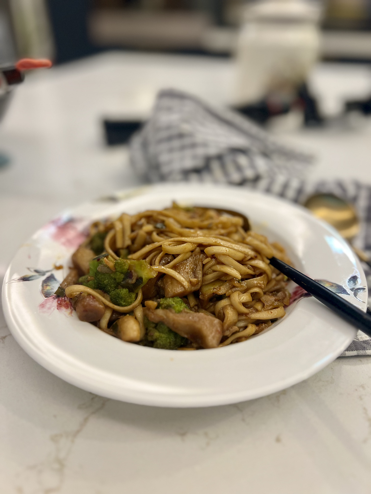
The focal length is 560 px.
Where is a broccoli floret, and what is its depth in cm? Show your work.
Position in the image: (165, 337)
Endpoints: (147, 331), (186, 344)
Apparent size = sqrt((186 - 147)^2 + (344 - 331)^2) = 41 px
Actual size ≈ 2.8 cm
Distance = focal length * actual size / apparent size = 560 * 2.8 / 41 = 38.2 cm
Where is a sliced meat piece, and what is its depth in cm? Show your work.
Position in the image: (189, 325)
Endpoints: (143, 309), (221, 336)
Apparent size = sqrt((221 - 143)^2 + (336 - 309)^2) = 83 px
Actual size ≈ 5.7 cm
Distance = focal length * actual size / apparent size = 560 * 5.7 / 83 = 38.5 cm
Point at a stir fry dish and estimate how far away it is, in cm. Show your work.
Position in the image: (176, 278)
Endpoints: (68, 276), (285, 282)
Apparent size = sqrt((285 - 68)^2 + (282 - 276)^2) = 217 px
Actual size ≈ 16.7 cm
Distance = focal length * actual size / apparent size = 560 * 16.7 / 217 = 43.1 cm
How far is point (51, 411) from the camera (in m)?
0.36
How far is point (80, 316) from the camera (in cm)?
38.1
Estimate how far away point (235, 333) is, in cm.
40.6
